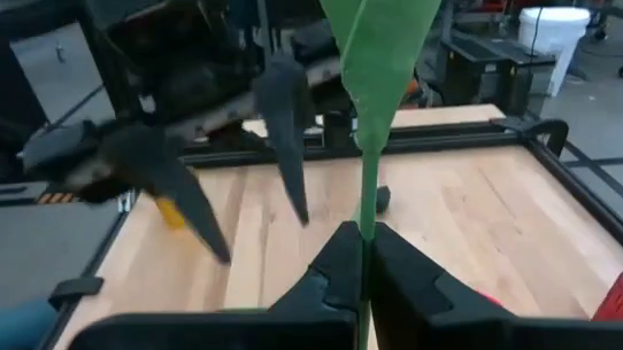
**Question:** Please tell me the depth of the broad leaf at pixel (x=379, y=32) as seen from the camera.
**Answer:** About 0.08 meters.

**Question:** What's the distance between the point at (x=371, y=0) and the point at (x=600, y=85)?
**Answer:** About 3.78 meters.

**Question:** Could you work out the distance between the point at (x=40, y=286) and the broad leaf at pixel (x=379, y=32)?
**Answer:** About 1.97 meters.

